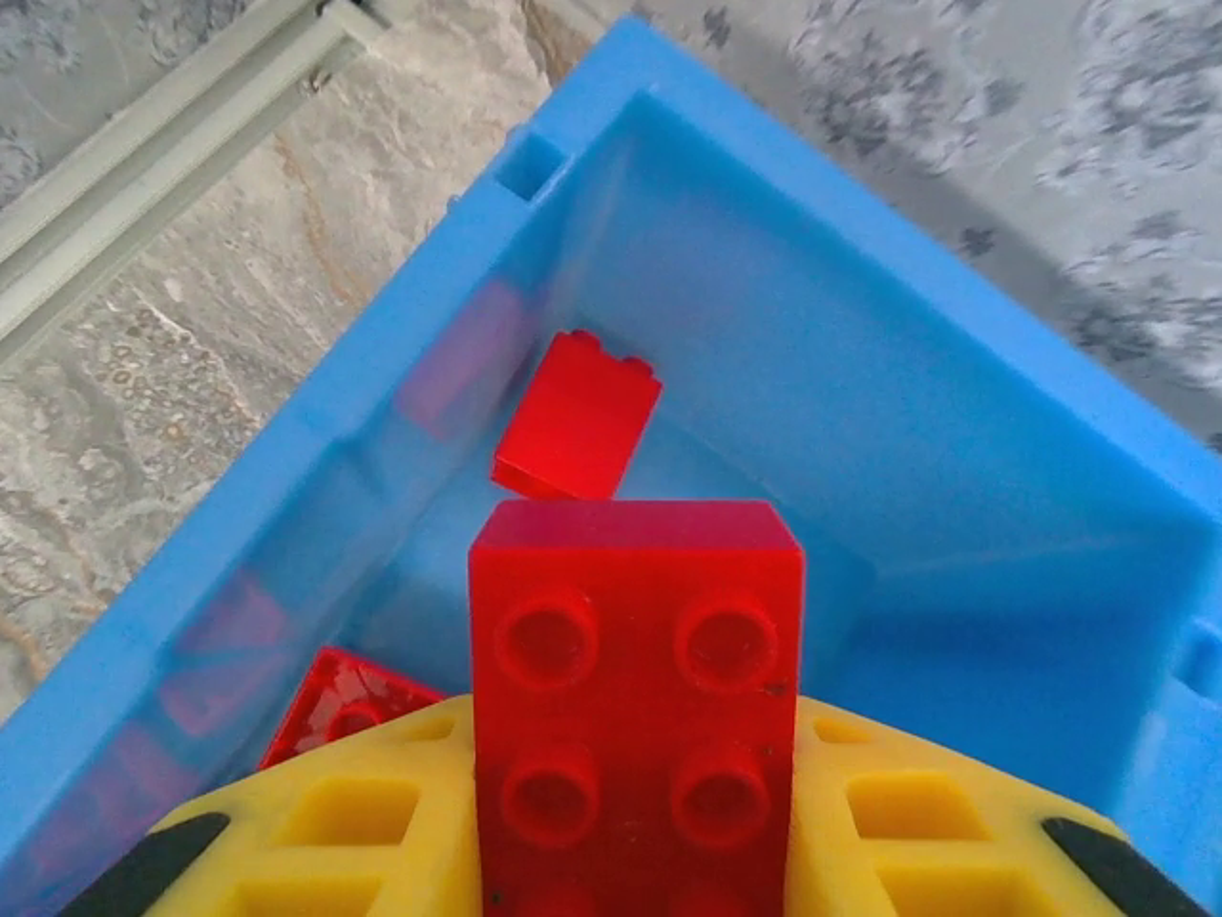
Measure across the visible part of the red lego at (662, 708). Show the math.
Real size ≈ 2.9 cm
Opposite edges: (474, 708), (795, 708)
Size in pixels = 795 - 474 = 321 px
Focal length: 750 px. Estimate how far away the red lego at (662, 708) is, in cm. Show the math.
Depth = focal length · real size / size in pixels = 750 · 2.9 / 321 = 6.8 cm
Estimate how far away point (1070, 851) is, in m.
0.057
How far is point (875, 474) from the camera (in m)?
0.187
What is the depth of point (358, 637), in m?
0.200
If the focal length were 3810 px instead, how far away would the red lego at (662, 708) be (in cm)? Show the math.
Depth = focal length · real size / size in pixels = 3810 · 2.9 / 321 = 34.4 cm
